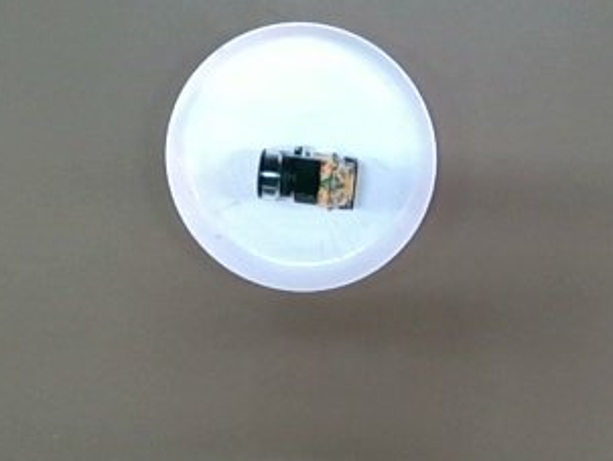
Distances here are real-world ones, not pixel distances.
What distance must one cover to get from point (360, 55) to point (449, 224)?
0.134 m

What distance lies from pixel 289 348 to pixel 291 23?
9.25 inches

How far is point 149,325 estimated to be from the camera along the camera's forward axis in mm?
595

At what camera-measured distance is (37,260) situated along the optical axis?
23.26 inches

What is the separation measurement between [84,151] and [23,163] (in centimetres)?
4.6

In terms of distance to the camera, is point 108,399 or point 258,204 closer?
point 258,204

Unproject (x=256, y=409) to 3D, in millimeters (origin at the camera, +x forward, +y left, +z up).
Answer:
(603, 37, -136)

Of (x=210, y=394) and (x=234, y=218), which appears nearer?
(x=234, y=218)

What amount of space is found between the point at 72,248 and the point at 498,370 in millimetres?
327

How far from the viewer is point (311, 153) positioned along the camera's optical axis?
0.543 metres

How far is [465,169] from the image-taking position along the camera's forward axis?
54.7cm

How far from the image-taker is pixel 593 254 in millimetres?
552

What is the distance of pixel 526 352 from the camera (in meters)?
0.573

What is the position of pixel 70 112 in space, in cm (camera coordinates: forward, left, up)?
(56.3, 16.6, 8.3)

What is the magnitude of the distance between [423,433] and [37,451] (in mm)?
302

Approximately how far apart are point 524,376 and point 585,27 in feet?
0.833

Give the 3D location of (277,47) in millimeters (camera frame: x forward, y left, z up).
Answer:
(533, 19, 124)

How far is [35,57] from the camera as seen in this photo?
1.825 ft

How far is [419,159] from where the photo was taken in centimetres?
53.8

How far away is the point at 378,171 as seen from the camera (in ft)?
1.803

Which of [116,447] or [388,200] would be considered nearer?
[388,200]
